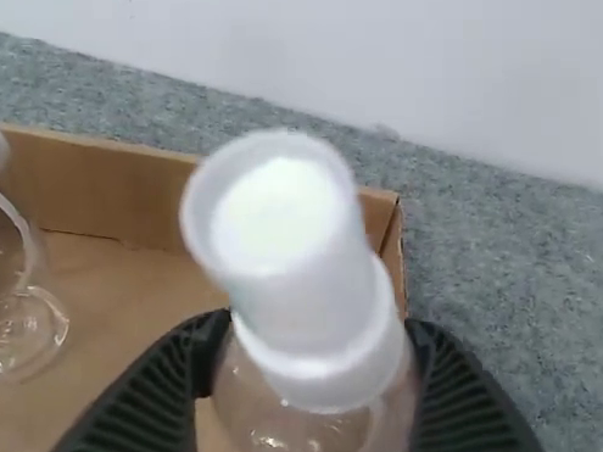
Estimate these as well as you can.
### how far away is the spot at pixel <93, 339> from the camera in this shot
Measure in mm. A rough figure will do.
Seen from the camera, the spot at pixel <93, 339> lies at a depth of 201 millimeters.

### What's the depth of the spot at pixel <500, 150> in this frame (mm)? A rough figure will do.
The spot at pixel <500, 150> has a depth from the camera of 276 millimeters.

### The spot at pixel <68, 168> vs the spot at pixel <423, 174>, which is nearer the lens?
Weighing the spot at pixel <68, 168> against the spot at pixel <423, 174> for camera distance, the nearer is the spot at pixel <68, 168>.

